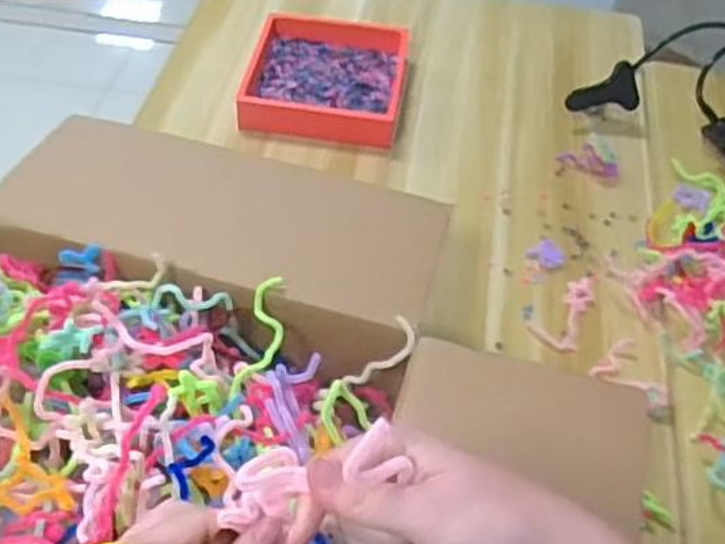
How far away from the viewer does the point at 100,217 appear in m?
0.978

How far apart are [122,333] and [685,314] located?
28.50 inches

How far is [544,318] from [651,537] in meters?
0.314

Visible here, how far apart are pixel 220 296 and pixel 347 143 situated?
1.851ft

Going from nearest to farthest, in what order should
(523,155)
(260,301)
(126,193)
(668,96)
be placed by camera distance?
(260,301), (126,193), (523,155), (668,96)

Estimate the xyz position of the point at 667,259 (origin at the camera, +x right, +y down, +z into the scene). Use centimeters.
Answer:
(40.9, -1.6, 105.2)

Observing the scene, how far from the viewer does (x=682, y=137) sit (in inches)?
54.51

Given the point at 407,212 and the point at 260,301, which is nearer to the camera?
the point at 260,301

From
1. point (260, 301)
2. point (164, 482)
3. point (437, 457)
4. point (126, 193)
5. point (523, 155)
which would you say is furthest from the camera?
point (523, 155)

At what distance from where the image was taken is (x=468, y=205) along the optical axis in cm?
120.4

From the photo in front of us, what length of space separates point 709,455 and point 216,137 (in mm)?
849

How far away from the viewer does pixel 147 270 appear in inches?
32.40

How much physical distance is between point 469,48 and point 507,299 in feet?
2.158

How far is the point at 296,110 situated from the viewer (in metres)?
1.272

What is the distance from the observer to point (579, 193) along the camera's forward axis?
1.271m

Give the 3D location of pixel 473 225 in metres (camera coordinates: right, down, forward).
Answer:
(0.168, -0.070, 1.175)

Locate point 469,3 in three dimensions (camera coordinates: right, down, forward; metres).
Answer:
(0.223, -0.561, 1.627)

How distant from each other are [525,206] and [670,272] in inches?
9.45

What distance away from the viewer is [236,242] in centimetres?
101.8

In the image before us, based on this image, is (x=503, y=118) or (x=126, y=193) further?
(x=503, y=118)

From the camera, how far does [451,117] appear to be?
1.371 meters

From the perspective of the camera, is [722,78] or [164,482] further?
[722,78]

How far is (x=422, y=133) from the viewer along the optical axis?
4.357 ft
